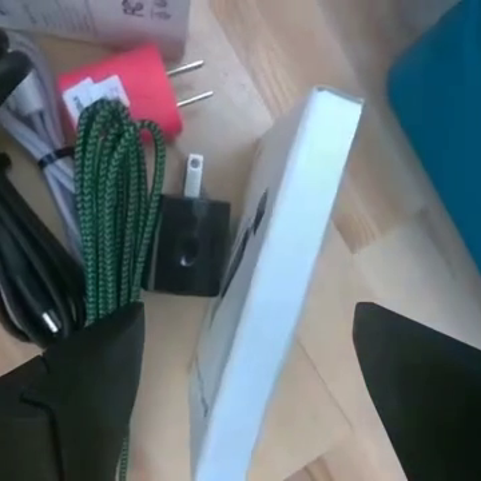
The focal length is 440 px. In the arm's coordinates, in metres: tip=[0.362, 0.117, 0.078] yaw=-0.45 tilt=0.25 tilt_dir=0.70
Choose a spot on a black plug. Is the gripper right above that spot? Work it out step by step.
Black plug: at (183, 273)
Where the gripper would land: (245, 308)
Offset right in the picture ≈ -0.015 m
Offset up in the picture ≈ -0.001 m
Picture right, in the arm's axes = (cos(yaw), sin(yaw)) = (cos(-0.45), sin(-0.45)) = (0.900, -0.435)
Picture up, in the arm's axes = (-sin(yaw), cos(yaw)) = (0.435, 0.900)
Move = offset right × picture right + offset up × picture up = -0.015 × (0.900, -0.435) + (-0.001) × (0.435, 0.900) = (-0.014, 0.006) m
New position = tip + move = (0.362, 0.117) + (-0.014, 0.006) = (0.348, 0.123) m
Length of the move = √((-0.014)² + 0.006²) = 0.015 m
Lined up (within 0.02 m)? 0.015 < 0.02, so yes
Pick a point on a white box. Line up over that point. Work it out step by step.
White box: at (305, 147)
Where the gripper would land: (245, 308)
Offset right in the picture ≈ 0.015 m
Offset up in the picture ≈ 0.043 m
Picture right, in the arm's axes = (cos(yaw), sin(yaw)) = (cos(-0.45), sin(-0.45)) = (0.900, -0.435)
Picture up, in the arm's axes = (-sin(yaw), cos(yaw)) = (0.435, 0.900)
Move = offset right × picture right + offset up × picture up = 0.015 × (0.900, -0.435) + 0.043 × (0.435, 0.900) = (0.032, 0.032) m
New position = tip + move = (0.362, 0.117) + (0.032, 0.032) = (0.394, 0.149) m
Length of the move = √(0.032² + 0.032²) = 0.045 m
Lined up to begin with (within 0.02 m)? 0.045 ≥ 0.02, so no
